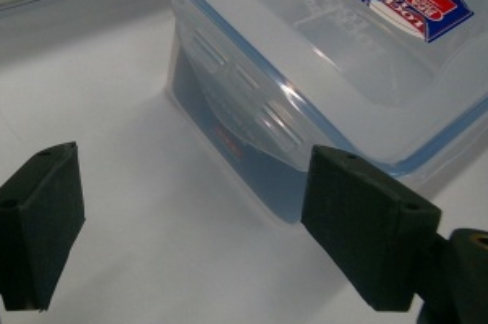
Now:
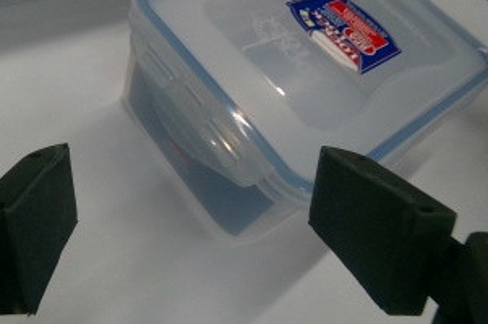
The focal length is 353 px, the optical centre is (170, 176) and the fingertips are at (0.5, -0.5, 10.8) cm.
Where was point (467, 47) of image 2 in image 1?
out of view
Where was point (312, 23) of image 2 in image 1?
out of view
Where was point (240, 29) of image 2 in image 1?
[290, 5]
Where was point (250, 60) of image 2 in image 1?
[303, 37]
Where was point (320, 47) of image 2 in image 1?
[380, 17]
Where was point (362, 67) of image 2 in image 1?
[429, 35]
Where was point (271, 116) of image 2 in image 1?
[332, 96]
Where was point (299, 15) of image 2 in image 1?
out of view
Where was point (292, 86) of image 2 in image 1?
[353, 62]
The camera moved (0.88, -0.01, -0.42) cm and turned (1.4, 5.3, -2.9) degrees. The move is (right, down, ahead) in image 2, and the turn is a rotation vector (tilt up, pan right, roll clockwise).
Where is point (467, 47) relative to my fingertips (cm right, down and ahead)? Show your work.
Same point in image 1: out of view, so can't triangulate
Estimated depth: about 20.4 cm
Right of the camera: about 17.4 cm
Down from the camera: about -7.6 cm
From the fingertips = (right, down, depth) - fingertips = (17.4, -7.6, 20.4) - (0.5, -0.5, 10.8) = (16.9, -7.1, 9.6) cm
If I closed now, would that point be between the fingertips? no
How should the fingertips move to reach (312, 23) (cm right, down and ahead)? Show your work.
Same point in image 1: out of view, so can't triangulate
Estimated depth: about 16.5 cm
Right of the camera = (x - centre x) * depth / focal length = (312 - 170) * 16.5 / 353 = 6.6 cm
Down from the camera = (y - centre y) * depth / focal length = (23 - 176) * 16.5 / 353 = -7.2 cm
From the fingertips = (right, down, depth) - fingertips = (6.6, -7.2, 16.5) - (0.5, -0.5, 10.8) = (6.1, -6.7, 5.7) cm
If I closed now, would that point be between the fingertips? no
